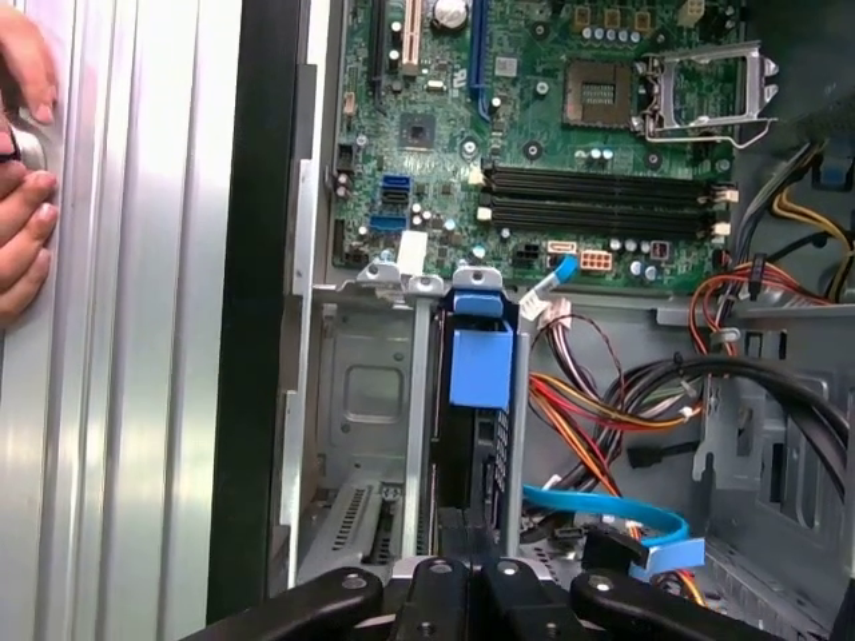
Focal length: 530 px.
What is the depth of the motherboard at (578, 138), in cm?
33.2
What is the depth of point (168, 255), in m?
0.343
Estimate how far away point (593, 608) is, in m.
0.103
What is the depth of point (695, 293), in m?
0.315
